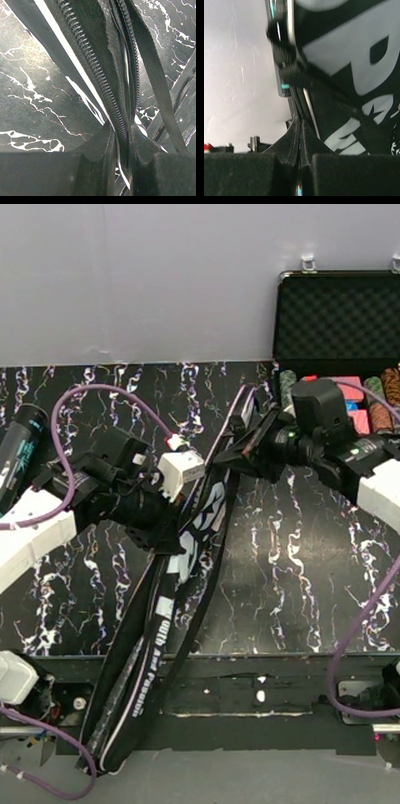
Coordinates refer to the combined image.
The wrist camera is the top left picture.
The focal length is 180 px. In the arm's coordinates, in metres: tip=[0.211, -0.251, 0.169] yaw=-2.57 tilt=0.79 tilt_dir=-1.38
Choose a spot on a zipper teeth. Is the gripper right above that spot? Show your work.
Zipper teeth: at (89, 61)
Spot straight below the gripper: (91, 96)
Error right in the image ≈ -0.035 m
Error up in the image ≈ 0.045 m
Image right, in the arm's axes = (cos(yaw), sin(yaw)) = (cos(-2.57), sin(-2.57)) = (-0.841, -0.541)
Image up, in the arm's axes = (-sin(yaw), cos(yaw)) = (0.541, -0.841)
Move = error right × image right + error up × image up = -0.035 × (-0.841, -0.541) + 0.045 × (0.541, -0.841) = (0.054, -0.019) m
New position = tip + move = (0.211, -0.251) + (0.054, -0.019) = (0.265, -0.270) m
Length of the move = √(0.054² + (-0.019)²) = 0.057 m
Lined up (within 0.02 m)? 0.057 ≥ 0.02, so no
